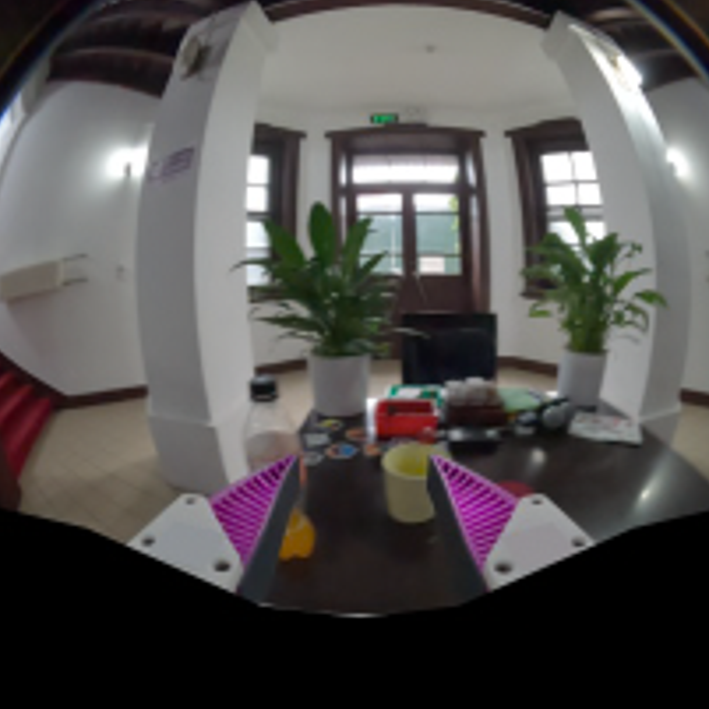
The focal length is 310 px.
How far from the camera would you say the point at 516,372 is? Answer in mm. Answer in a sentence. Along the camera's viewing axis, the point at 516,372 is 3319 mm out.
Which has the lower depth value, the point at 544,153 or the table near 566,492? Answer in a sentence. When the point at 544,153 and the table near 566,492 are compared by distance to the camera, the closer is the table near 566,492.
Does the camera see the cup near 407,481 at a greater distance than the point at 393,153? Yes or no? No
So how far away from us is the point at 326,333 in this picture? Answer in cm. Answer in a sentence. The camera sees the point at 326,333 at a depth of 78.1 cm.
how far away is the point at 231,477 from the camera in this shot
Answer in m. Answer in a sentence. The point at 231,477 has a depth from the camera of 1.433 m.
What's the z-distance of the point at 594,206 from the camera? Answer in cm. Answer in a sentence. The point at 594,206 sits 221.9 cm from the camera.
